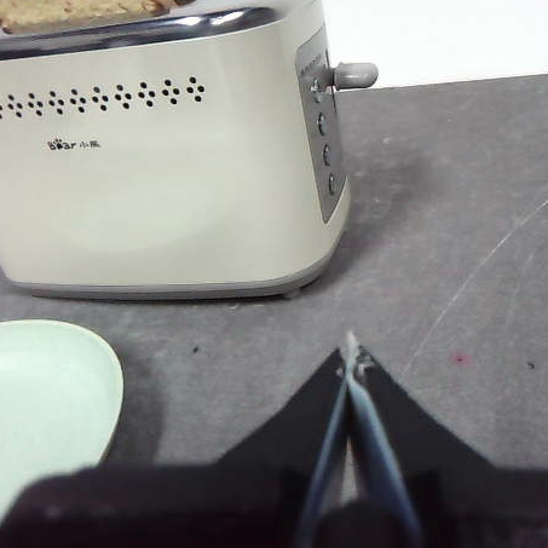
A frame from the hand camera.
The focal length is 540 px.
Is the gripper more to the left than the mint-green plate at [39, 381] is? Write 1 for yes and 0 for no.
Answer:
0
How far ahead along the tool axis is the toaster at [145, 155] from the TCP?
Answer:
~0.188 metres
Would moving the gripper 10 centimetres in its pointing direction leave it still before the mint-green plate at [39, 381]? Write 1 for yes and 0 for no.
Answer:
1
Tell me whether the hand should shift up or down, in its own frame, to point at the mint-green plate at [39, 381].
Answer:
Down
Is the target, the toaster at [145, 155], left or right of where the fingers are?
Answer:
Left
